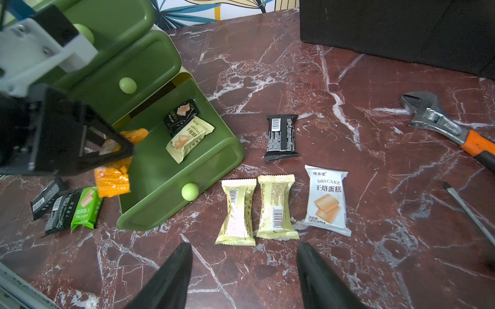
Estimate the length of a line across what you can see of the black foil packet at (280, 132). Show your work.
Actual size ≈ 7.4 cm
Opposite edges: (280, 114), (281, 158)
Size in pixels = √((281 - 280)² + (158 - 114)²) = 44 px
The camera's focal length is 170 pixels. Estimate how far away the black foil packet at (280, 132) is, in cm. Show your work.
Distance = focal length · actual size / size in pixels = 170 · 7.4 / 44 = 28.6 cm
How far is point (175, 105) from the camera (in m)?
0.375
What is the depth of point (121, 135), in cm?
20.5
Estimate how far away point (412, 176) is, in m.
0.222
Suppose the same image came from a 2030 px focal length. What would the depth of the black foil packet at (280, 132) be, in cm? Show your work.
Distance = focal length · actual size / size in pixels = 2030 · 7.4 / 44 = 341.4 cm
